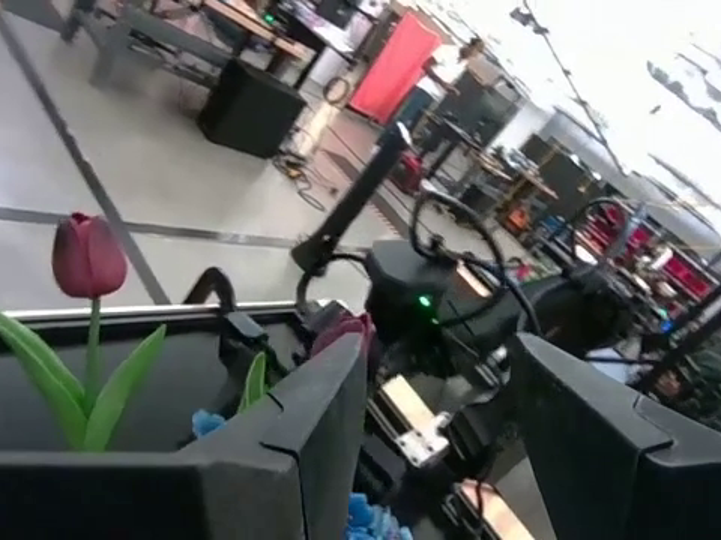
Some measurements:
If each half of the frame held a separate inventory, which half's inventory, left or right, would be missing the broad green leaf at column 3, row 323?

right

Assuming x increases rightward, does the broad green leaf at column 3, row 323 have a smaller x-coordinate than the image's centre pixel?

yes

